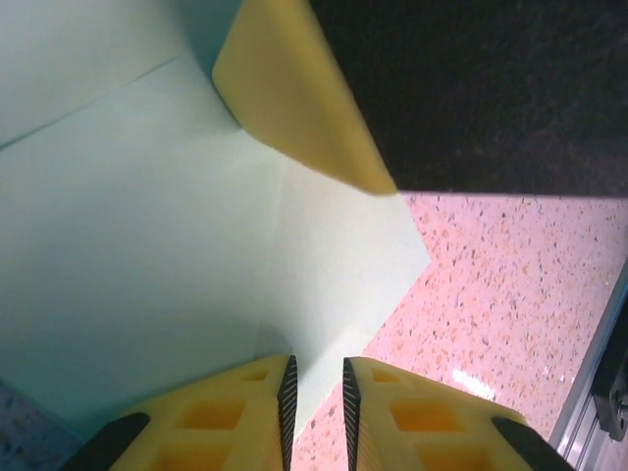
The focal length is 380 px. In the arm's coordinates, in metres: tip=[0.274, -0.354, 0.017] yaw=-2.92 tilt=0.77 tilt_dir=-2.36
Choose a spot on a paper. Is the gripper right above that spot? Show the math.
Paper: pixel (147, 226)
Going straight down, the gripper lands at: (301, 365)
Gap right in the picture ≈ -0.036 m
Gap up in the picture ≈ 0.037 m
Picture right, in the arm's axes = (cos(yaw), sin(yaw)) = (cos(-2.92), sin(-2.92)) = (-0.976, -0.220)
Picture up, in the arm's axes = (-sin(yaw), cos(yaw)) = (0.220, -0.976)
Move = gap right · picture right + gap up · picture up = -0.036 · (-0.976, -0.220) + 0.037 · (0.220, -0.976) = (0.043, -0.028) m
Target = tip + move = (0.274, -0.354) + (0.043, -0.028) = (0.317, -0.382) m
Length of the move = √(0.043² + (-0.028)²) = 0.051 m
Lined up (within 0.02 m)? 0.051 ≥ 0.02, so no
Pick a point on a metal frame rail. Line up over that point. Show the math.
Metal frame rail: pixel (581, 432)
Going straight down, the gripper lands at: (301, 365)
Gap right in the picture ≈ 0.227 m
Gap up in the picture ≈ -0.111 m
Picture right, in the arm's axes = (cos(yaw), sin(yaw)) = (cos(-2.92), sin(-2.92)) = (-0.976, -0.220)
Picture up, in the arm's axes = (-sin(yaw), cos(yaw)) = (0.220, -0.976)
Move = gap right · picture right + gap up · picture up = 0.227 · (-0.976, -0.220) + (-0.111) · (0.220, -0.976) = (-0.246, 0.058) m
Target = tip + move = (0.274, -0.354) + (-0.246, 0.058) = (0.028, -0.296) m
Length of the move = √((-0.246)² + 0.058²) = 0.253 m
Lined up before the move (within 0.02 m)? 0.253 ≥ 0.02, so no
